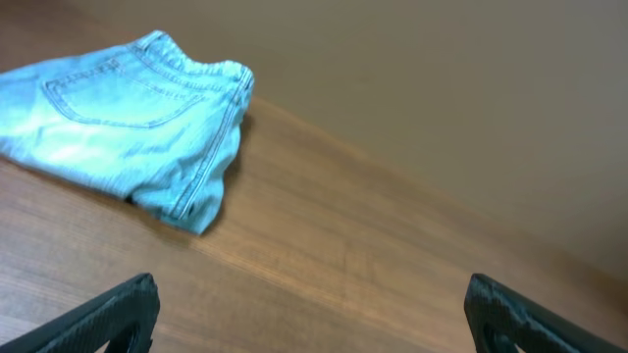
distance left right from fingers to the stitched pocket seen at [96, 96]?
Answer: left: 23.6 cm
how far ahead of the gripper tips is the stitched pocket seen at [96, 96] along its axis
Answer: 27.4 cm
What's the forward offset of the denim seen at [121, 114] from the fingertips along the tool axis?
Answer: 25.3 cm
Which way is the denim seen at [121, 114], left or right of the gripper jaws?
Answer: left
